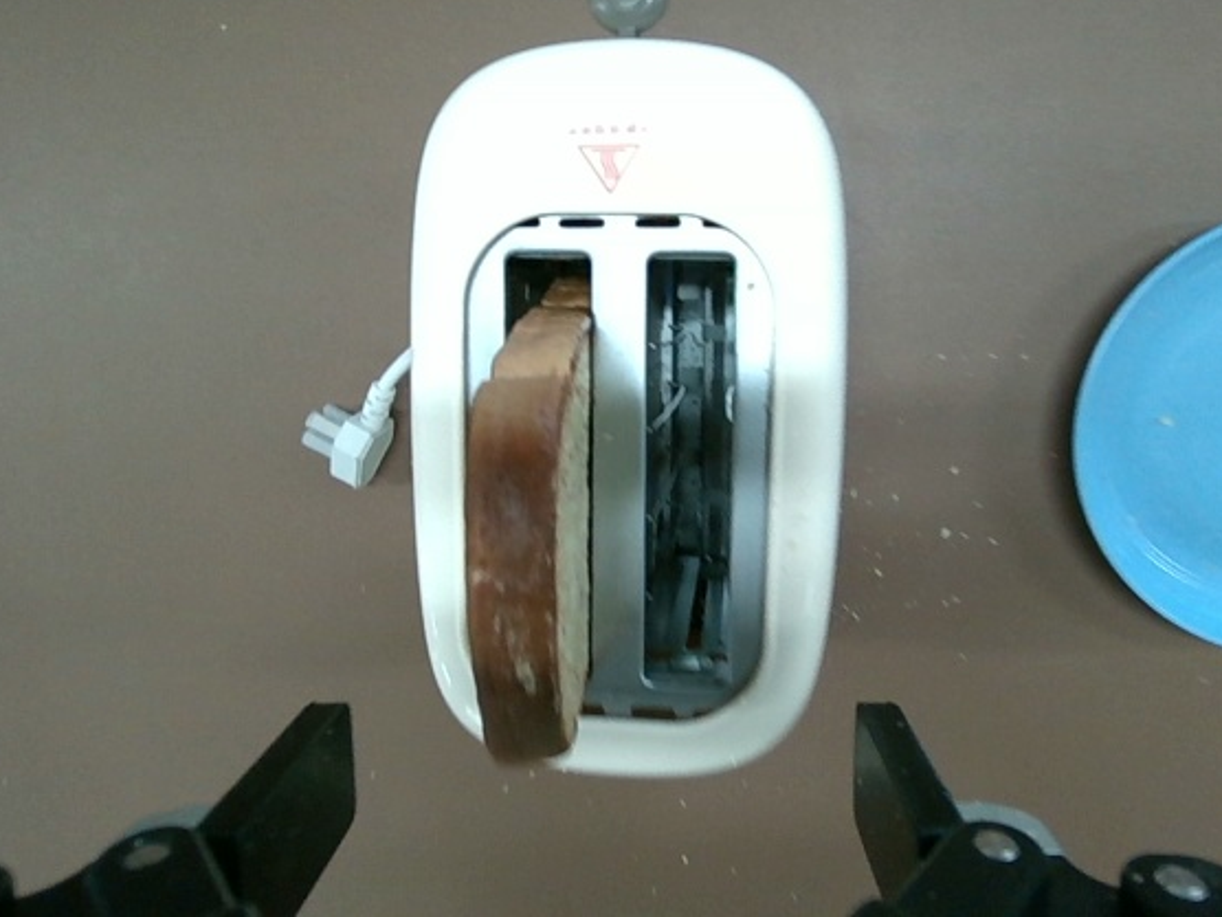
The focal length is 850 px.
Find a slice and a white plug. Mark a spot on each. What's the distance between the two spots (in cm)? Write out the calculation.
Slice: pixel (528, 423), depth ≈ 18.4 cm
White plug: pixel (357, 438), depth ≈ 39.6 cm
Difference across the image ≈ 11.4 cm
Depth difference = 39.6 - 18.4 = 21.2 cm
Total distance = sqrt(difference across the image^2 + depth difference^2) = sqrt(11.4^2 + 21.2^2) = 24.1 cm
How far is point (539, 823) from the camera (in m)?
0.44
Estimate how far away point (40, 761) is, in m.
0.47
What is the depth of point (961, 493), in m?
0.40
